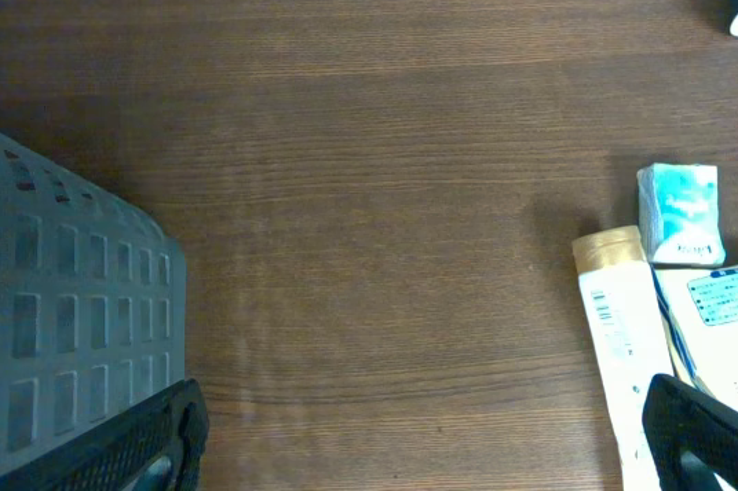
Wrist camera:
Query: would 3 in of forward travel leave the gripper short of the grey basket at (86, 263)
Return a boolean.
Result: True
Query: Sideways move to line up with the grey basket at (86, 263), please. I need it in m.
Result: 0.177 m left
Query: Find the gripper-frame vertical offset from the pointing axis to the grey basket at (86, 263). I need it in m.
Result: 0.037 m down
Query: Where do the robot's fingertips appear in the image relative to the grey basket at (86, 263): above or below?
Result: Below
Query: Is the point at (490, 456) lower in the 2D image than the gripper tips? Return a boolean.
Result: True
